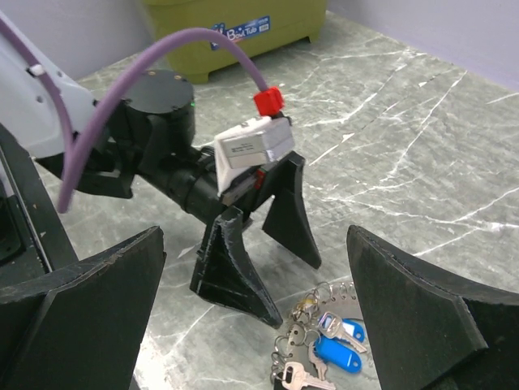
If the robot picked up the plain silver key @ (330,327) and carried it over to the bin @ (262,26), would it move up or down in the image?
a) up
b) down
a) up
The plain silver key @ (330,327) stays put while the bin @ (262,26) is moved to it. Is that move closer to the camera or farther from the camera?
a) farther
b) closer
b) closer
In terms of width, is the blue key @ (330,349) smaller than 0.8 cm?
a) No
b) Yes
a) No
